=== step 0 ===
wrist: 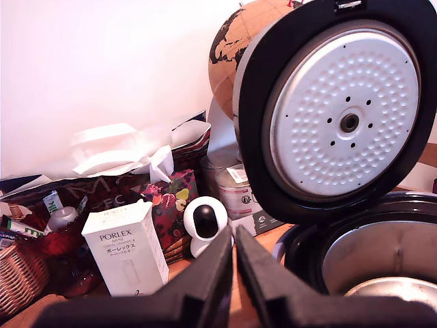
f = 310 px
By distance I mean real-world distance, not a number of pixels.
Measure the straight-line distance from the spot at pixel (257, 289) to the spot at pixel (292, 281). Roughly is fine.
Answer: ~1 centimeter
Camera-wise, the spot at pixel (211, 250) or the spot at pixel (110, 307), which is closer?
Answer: The spot at pixel (110, 307) is closer to the camera.
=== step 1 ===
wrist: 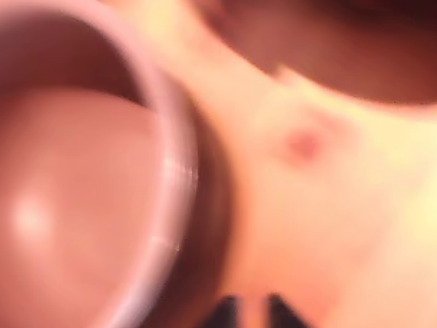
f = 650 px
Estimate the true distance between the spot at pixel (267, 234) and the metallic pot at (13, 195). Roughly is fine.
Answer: I'd say 15 centimeters.
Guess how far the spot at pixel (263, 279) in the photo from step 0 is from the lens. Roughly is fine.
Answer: The spot at pixel (263, 279) in the photo from step 0 sits about 9 centimeters away.
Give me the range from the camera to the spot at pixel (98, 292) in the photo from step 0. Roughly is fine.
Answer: That's 52 centimeters.
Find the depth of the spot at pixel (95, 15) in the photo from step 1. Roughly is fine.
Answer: I'd say 29 centimeters.
